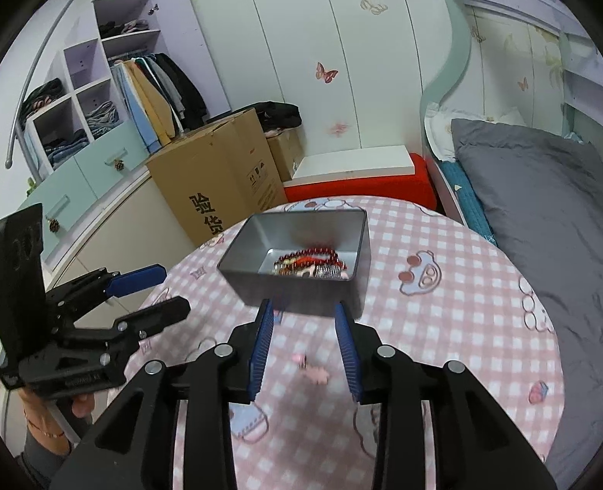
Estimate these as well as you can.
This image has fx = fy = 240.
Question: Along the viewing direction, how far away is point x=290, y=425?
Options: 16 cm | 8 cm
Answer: 16 cm

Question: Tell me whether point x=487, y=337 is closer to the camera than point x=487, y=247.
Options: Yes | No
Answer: Yes

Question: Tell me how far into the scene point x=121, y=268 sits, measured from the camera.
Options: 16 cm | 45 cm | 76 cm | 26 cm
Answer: 76 cm

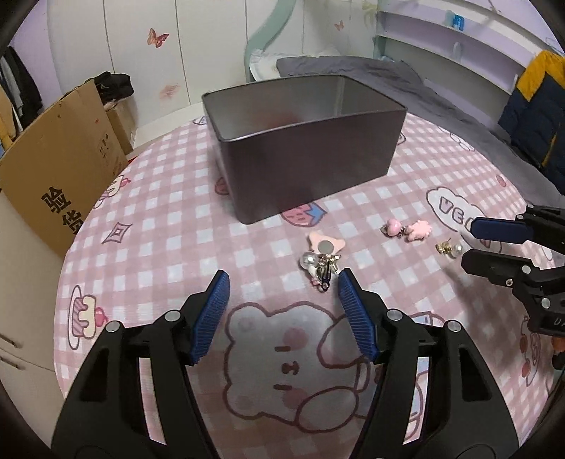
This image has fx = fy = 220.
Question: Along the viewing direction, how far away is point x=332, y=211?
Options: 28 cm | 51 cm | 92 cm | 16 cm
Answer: 16 cm

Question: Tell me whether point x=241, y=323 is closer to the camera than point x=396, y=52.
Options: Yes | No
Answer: Yes

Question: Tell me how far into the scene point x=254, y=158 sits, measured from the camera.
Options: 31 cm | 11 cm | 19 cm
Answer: 11 cm

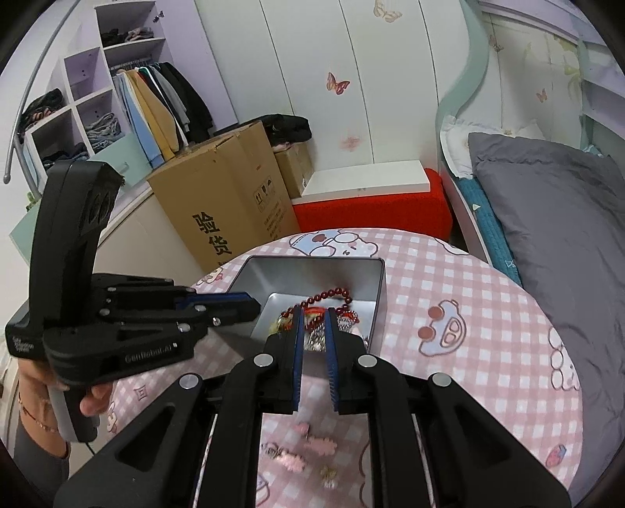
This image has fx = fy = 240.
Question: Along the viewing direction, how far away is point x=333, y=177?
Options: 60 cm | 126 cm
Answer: 126 cm

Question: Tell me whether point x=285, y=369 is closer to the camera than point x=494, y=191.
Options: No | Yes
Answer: Yes

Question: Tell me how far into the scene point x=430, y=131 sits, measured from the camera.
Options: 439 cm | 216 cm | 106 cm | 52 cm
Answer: 106 cm

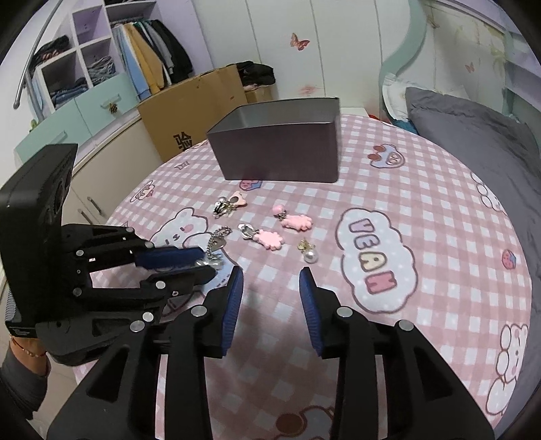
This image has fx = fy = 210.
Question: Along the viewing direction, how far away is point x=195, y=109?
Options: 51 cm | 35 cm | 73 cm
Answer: 73 cm

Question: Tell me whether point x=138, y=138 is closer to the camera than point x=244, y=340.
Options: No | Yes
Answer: No

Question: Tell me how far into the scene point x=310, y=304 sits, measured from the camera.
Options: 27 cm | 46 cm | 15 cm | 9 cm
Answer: 9 cm

